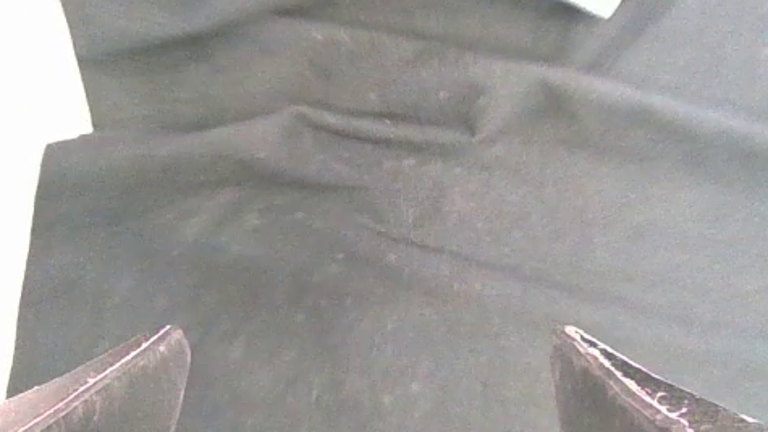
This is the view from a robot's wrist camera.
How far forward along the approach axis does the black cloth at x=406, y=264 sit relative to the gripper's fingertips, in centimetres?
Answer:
7.4
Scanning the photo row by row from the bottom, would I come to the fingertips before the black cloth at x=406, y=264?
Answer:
yes
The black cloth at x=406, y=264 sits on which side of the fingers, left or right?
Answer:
right
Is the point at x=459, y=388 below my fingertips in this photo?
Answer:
yes
